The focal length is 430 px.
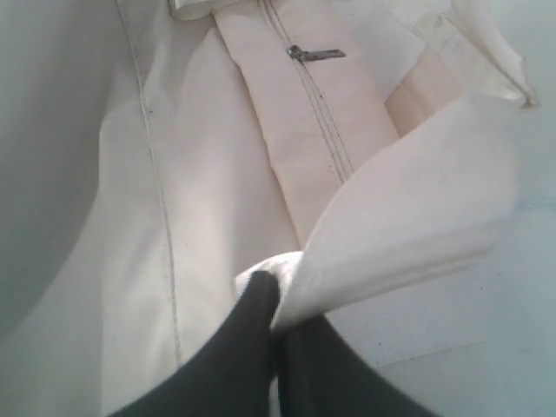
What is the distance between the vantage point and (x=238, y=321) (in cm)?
8.8

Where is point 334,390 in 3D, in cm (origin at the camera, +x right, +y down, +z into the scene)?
(0.9, 3.1, 6.6)

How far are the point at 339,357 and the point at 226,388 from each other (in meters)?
0.02

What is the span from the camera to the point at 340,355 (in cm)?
7.7

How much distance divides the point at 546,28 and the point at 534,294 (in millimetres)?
185

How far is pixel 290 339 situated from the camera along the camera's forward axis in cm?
8.4

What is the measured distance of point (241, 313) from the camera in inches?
3.59

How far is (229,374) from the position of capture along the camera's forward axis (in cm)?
6.9

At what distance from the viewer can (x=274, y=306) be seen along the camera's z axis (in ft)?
0.32

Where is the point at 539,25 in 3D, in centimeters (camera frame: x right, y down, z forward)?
(18.5, -11.7, 30.4)

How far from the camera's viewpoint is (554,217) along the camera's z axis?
0.869 feet

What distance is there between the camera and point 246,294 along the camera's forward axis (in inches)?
3.92

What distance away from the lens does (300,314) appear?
0.09 m

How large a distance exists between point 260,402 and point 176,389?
1.3 centimetres

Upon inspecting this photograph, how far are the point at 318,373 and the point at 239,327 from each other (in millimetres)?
21

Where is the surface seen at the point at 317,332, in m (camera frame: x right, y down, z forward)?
(0.008, 0.028, 0.085)
